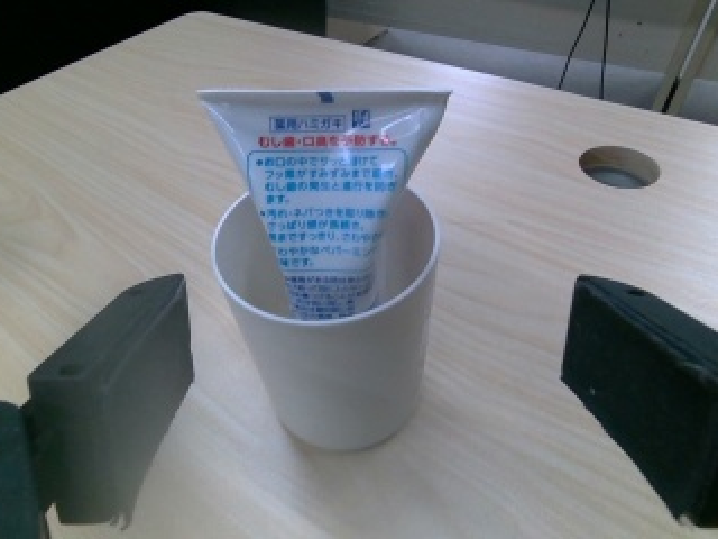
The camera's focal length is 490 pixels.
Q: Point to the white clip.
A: not in this picture
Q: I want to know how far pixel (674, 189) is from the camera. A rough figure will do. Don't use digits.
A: thirty-two centimetres
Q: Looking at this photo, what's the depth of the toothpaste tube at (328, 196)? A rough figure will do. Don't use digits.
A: thirteen centimetres
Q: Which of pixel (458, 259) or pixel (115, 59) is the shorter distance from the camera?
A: pixel (458, 259)
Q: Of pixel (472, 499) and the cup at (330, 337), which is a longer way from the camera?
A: pixel (472, 499)
